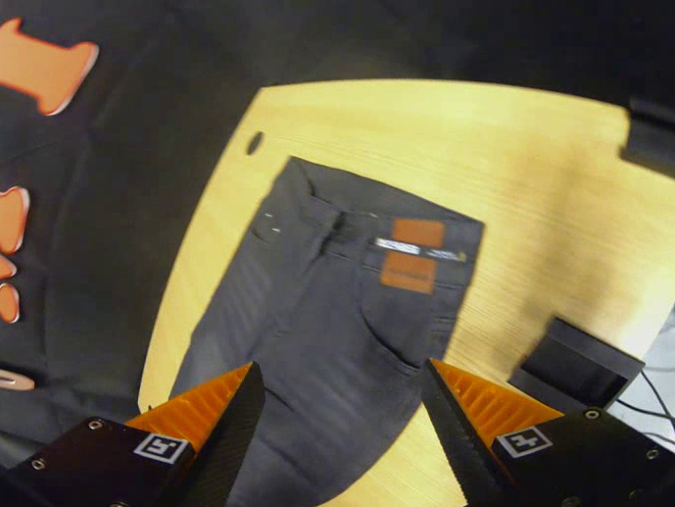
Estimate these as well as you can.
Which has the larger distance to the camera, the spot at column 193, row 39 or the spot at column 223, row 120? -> The spot at column 223, row 120, by depth.
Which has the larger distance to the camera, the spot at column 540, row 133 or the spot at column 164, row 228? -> The spot at column 164, row 228, by depth.
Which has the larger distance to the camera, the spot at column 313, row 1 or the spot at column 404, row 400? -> The spot at column 313, row 1, by depth.
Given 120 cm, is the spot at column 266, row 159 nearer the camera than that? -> Yes.
